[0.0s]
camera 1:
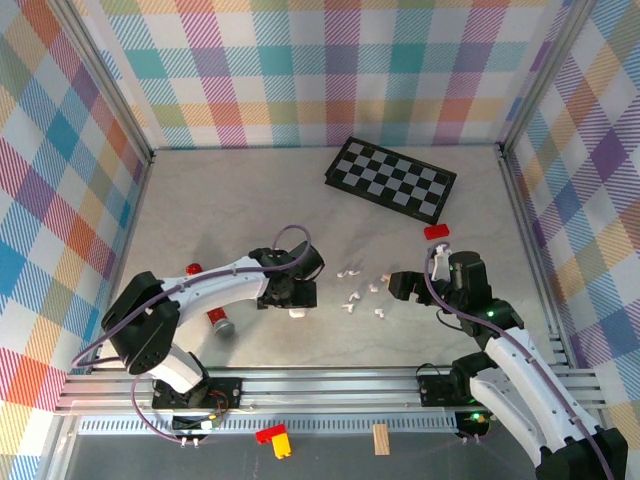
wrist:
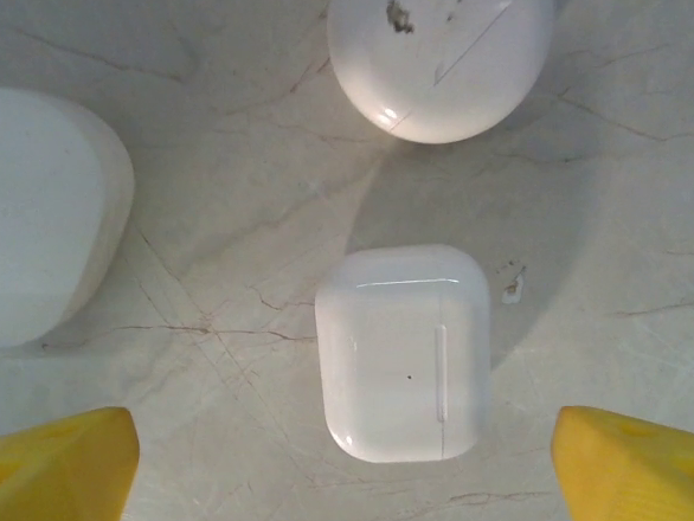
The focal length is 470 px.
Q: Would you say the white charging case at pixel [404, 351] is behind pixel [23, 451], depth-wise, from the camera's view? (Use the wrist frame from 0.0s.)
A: Yes.
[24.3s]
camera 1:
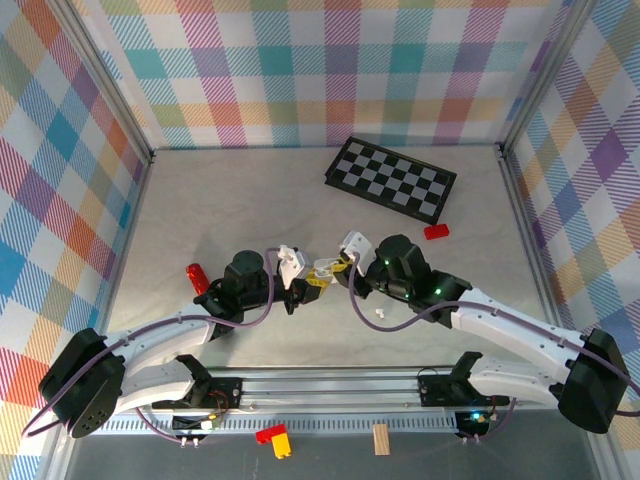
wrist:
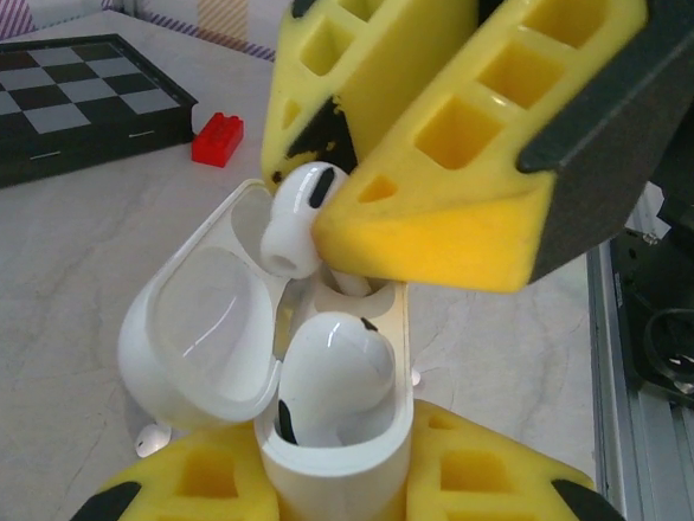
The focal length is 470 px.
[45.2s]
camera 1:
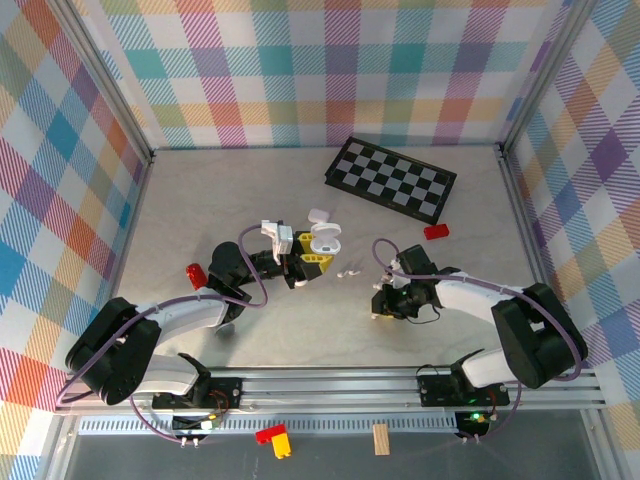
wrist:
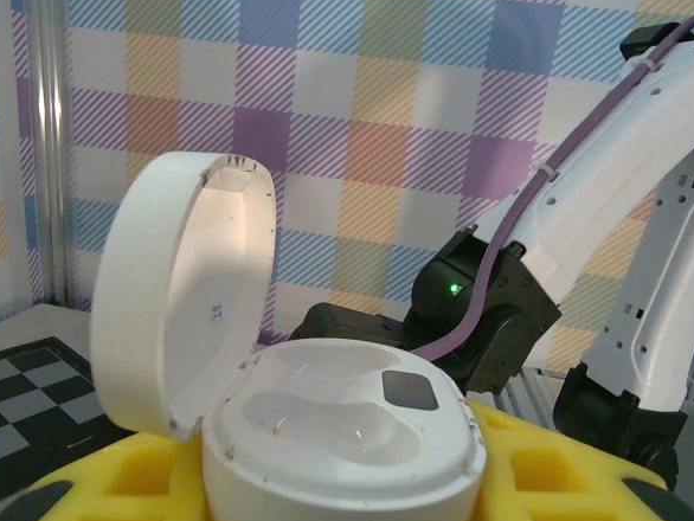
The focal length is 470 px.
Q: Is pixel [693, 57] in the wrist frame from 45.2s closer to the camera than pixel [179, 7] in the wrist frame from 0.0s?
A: No.
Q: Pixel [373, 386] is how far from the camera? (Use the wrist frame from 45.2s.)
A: 7.6 centimeters.
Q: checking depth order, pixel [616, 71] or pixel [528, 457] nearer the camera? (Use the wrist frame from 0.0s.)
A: Pixel [616, 71].
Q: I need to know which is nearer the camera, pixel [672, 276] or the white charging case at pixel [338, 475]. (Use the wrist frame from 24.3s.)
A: The white charging case at pixel [338, 475].
